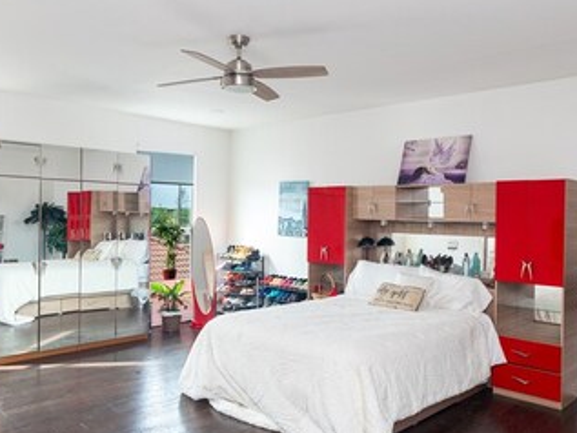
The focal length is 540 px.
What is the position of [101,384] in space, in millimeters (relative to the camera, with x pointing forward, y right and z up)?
(4749, -1651, -1485)

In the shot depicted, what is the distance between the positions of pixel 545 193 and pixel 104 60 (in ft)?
12.5

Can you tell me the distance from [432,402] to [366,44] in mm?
2658

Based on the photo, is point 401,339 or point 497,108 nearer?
point 401,339

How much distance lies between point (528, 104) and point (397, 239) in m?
1.89

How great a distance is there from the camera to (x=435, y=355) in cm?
399

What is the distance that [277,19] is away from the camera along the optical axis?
3429mm

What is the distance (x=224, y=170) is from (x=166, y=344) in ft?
9.11

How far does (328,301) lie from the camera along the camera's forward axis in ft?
17.0

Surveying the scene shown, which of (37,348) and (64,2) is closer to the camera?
(64,2)

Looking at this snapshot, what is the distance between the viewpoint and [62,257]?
5801mm

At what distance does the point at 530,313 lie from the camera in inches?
193

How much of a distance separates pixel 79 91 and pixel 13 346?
2706 mm

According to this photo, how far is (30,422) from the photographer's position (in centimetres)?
386

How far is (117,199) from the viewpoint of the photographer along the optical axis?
20.4 ft

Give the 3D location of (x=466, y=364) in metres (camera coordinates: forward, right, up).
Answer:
(4.31, 1.44, -1.20)

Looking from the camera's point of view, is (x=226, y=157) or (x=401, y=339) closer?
(x=401, y=339)

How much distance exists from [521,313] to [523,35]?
2.54 m

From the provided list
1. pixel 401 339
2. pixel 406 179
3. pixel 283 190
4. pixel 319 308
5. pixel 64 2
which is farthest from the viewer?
pixel 283 190

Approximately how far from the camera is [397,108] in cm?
600

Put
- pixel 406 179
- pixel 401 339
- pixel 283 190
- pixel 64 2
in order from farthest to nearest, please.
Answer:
pixel 283 190 → pixel 406 179 → pixel 401 339 → pixel 64 2

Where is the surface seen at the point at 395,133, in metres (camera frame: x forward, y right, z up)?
(6.01, 1.20, 0.93)

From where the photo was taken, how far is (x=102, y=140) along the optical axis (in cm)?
651
